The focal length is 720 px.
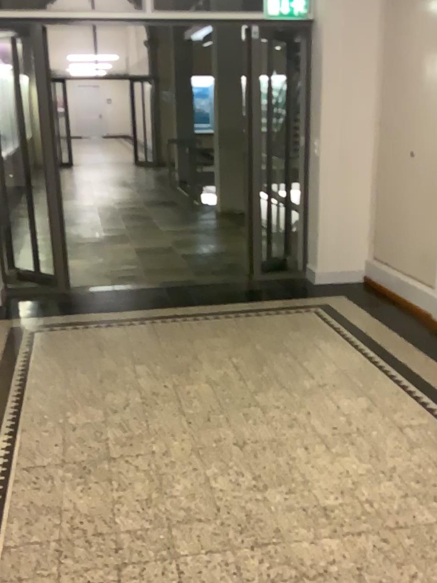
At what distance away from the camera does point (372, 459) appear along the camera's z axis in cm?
316

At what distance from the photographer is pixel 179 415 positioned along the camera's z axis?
3661 mm

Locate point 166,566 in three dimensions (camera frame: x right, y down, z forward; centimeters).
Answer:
(-18, 94, 244)

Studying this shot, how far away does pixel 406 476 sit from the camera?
3.00 metres

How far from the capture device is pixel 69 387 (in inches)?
159

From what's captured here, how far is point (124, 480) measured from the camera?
3.03 meters

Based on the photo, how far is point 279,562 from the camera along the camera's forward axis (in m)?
2.45

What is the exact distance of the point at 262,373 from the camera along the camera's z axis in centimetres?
419

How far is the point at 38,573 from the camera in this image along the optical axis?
7.94 feet

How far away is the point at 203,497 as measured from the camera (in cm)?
288

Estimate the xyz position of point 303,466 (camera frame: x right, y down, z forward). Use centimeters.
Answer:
(37, 77, 312)
